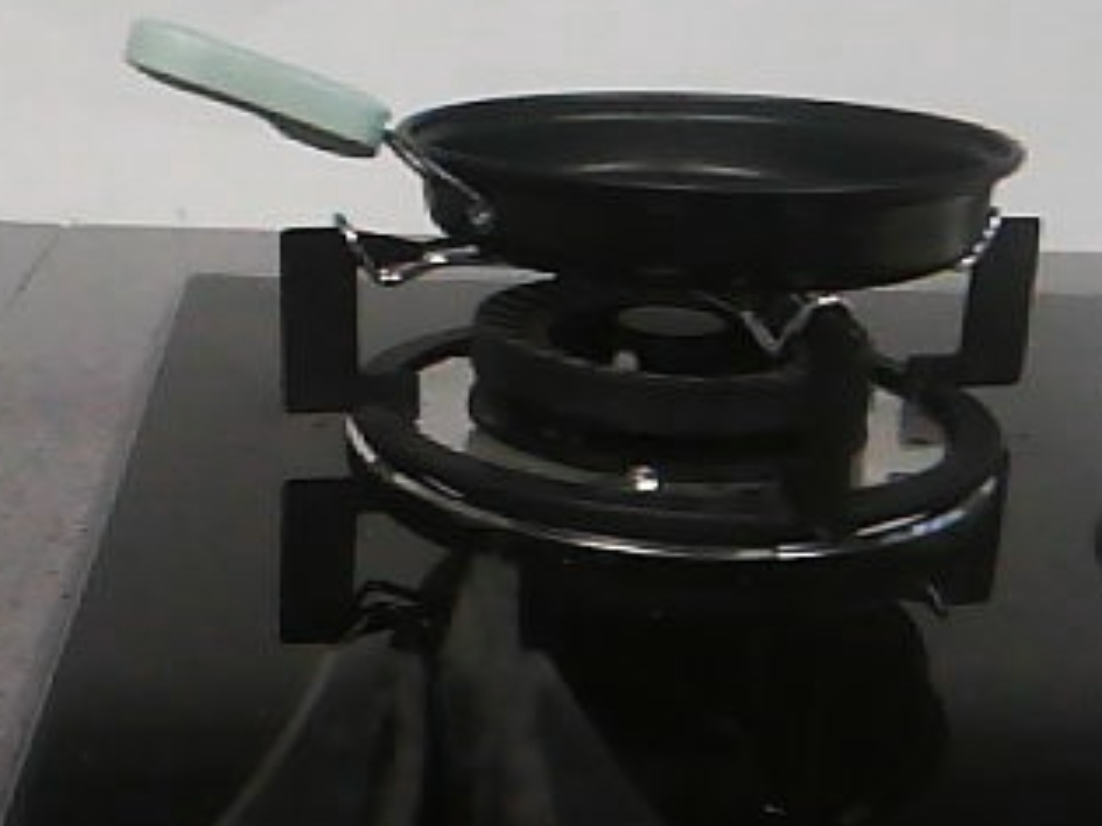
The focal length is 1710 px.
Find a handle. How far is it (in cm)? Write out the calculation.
Location: (316, 110)
Endpoints: (127, 40), (386, 136)
Size in the image = √((386 - 127)² + (136 - 40)²) = 276 px
Physical size ≈ 6.0 cm
Distance from the camera = focal length · physical size / size in the image = 1710 · 6.0 / 276 = 37.2 cm
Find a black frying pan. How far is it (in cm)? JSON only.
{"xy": [526, 176], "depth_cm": 37.8}
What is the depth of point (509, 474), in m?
0.414
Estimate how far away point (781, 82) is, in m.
0.721
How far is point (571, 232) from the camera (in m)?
0.378
